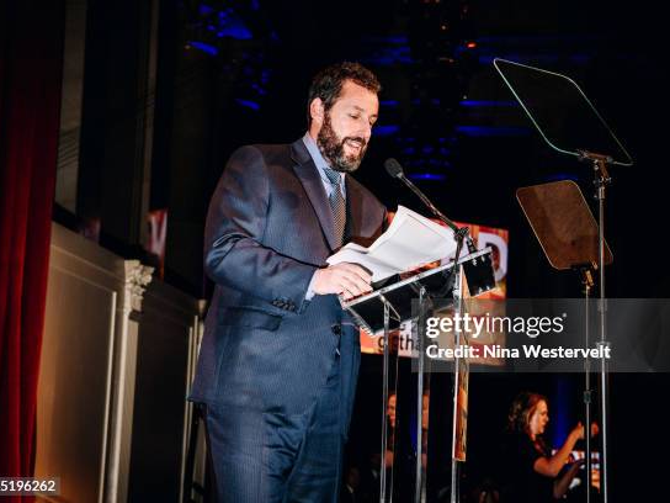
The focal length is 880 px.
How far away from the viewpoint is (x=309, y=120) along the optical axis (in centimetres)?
251

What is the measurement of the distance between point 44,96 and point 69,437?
164cm

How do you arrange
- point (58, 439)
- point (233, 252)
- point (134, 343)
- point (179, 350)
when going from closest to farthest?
point (233, 252), point (58, 439), point (134, 343), point (179, 350)

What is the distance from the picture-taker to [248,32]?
5932 mm

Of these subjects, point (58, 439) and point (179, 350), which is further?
point (179, 350)

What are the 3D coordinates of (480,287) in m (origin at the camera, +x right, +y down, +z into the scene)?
(0.37, 0.09, 2.24)

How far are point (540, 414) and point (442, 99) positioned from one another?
7.57ft

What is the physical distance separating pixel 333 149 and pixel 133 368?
113 inches

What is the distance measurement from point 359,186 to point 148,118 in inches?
129

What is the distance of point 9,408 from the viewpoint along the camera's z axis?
118 inches

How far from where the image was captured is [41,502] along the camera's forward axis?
3700mm

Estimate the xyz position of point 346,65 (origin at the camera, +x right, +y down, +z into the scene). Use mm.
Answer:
(32, -505, 2398)

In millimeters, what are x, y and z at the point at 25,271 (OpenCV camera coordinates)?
(-1113, 73, 3175)

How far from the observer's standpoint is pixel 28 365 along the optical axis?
315 centimetres

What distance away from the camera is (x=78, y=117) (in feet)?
15.1

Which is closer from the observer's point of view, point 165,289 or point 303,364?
point 303,364

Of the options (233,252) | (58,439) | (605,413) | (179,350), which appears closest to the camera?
(233,252)

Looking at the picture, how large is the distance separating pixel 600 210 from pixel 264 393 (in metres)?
1.67

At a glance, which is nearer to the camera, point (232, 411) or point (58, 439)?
point (232, 411)

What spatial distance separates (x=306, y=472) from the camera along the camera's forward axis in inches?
85.8

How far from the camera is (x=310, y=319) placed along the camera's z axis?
221 cm

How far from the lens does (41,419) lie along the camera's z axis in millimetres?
3743

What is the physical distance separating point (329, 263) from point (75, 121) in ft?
9.60
